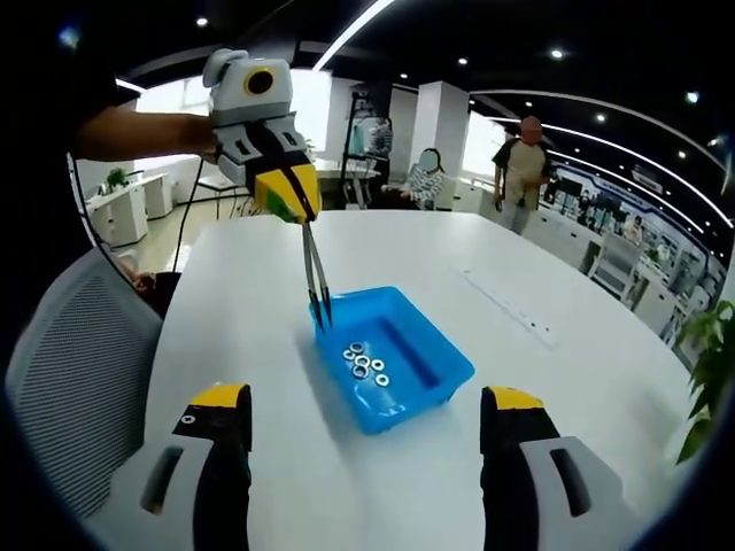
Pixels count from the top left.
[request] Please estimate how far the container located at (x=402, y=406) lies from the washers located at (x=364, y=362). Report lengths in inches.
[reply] Around 4.1 in
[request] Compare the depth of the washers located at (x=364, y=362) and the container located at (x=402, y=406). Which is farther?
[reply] The washers
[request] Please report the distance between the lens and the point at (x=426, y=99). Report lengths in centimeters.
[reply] Around 341.1 cm
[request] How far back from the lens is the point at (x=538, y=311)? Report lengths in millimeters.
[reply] Around 413 mm
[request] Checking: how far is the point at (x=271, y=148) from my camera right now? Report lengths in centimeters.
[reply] Around 17.1 cm
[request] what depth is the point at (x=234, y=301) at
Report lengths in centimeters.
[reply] Around 34.3 cm
